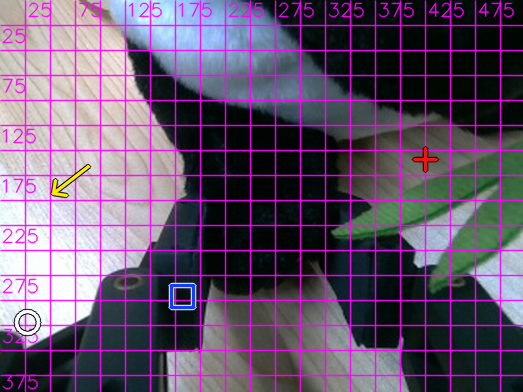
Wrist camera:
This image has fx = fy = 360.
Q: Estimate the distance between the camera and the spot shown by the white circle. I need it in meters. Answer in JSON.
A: {"value_m": 0.11}
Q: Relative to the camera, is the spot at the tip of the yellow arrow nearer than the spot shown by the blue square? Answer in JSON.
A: {"value": false}
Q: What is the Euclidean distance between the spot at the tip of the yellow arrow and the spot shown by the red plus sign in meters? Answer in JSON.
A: {"value_m": 0.14}
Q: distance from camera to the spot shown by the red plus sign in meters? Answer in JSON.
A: {"value_m": 0.14}
